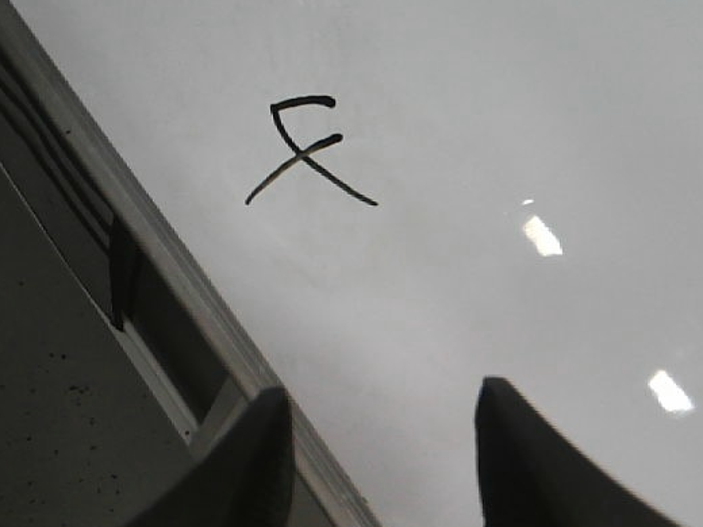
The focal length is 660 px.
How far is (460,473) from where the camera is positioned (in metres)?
0.299

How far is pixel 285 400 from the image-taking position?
106 mm

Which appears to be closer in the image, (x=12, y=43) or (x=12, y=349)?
(x=12, y=43)

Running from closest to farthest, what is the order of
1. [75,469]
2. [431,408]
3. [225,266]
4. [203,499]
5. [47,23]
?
[203,499], [431,408], [225,266], [47,23], [75,469]

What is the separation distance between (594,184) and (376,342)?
0.120m

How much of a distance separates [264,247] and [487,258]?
11.1 centimetres

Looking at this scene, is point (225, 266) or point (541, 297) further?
point (225, 266)

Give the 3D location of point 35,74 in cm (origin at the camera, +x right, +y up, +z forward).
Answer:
(-17.1, 10.3, 37.2)

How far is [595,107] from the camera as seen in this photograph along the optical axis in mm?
262

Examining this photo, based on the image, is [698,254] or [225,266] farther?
[225,266]

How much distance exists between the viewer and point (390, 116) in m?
0.298

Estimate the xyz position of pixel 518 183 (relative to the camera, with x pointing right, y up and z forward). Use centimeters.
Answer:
(7.1, 3.4, 27.7)

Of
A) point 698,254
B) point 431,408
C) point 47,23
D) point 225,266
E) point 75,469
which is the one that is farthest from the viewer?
point 75,469

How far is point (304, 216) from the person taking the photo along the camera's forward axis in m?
0.319

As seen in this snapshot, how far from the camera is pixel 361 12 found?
0.982 ft

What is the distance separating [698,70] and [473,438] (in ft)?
0.581

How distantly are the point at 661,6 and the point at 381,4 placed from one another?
0.117 meters

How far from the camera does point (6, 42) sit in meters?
0.378

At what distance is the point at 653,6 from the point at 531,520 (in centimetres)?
23.3

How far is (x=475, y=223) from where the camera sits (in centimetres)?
28.6

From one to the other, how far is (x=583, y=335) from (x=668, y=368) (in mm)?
34

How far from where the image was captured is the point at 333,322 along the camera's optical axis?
1.043ft

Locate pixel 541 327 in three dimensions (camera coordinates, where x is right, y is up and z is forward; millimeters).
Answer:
(81, -27, 279)
